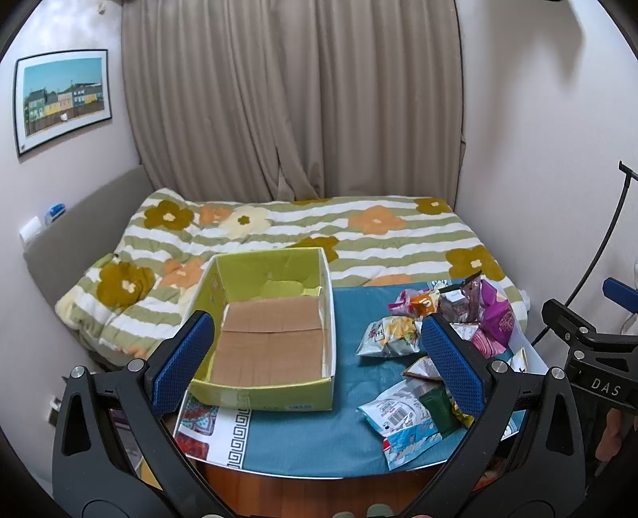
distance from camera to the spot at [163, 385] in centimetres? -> 6.3 cm
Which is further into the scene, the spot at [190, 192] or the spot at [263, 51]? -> The spot at [190, 192]
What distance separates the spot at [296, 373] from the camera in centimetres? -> 42.5 cm
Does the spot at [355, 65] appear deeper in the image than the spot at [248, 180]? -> No
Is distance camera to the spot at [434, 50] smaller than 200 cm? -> Yes
